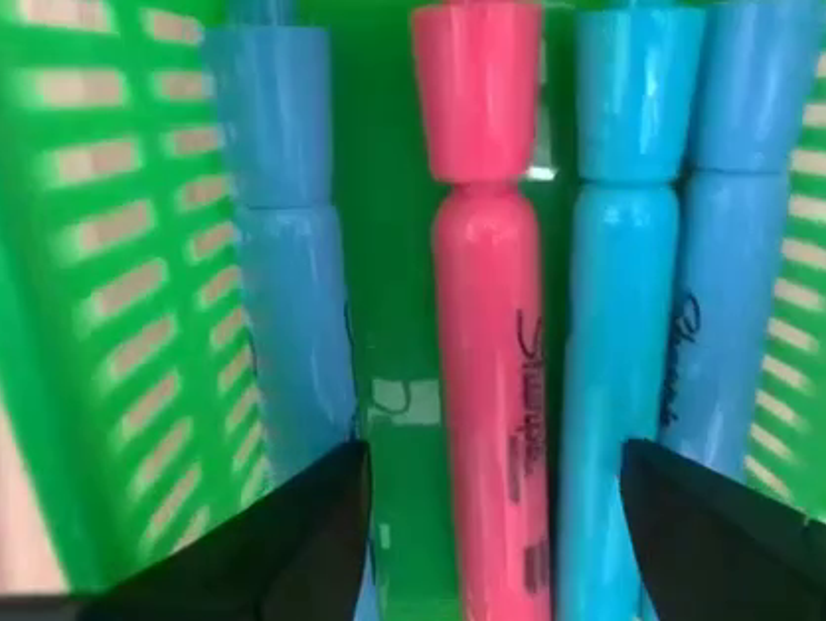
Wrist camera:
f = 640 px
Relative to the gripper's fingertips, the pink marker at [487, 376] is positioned 0.1 inches to the left, 0.7 inches up and 0.0 inches forward.
